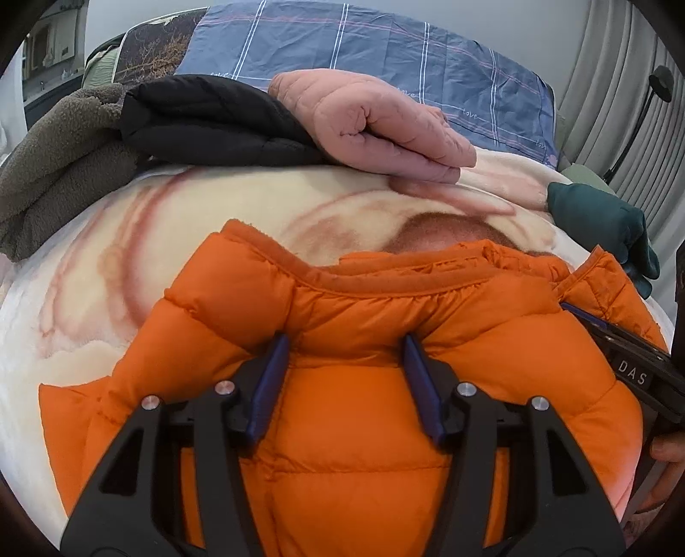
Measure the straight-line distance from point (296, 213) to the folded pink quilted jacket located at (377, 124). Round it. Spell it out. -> twelve centimetres
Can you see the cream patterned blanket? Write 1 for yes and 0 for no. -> 1
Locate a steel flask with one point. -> not in frame
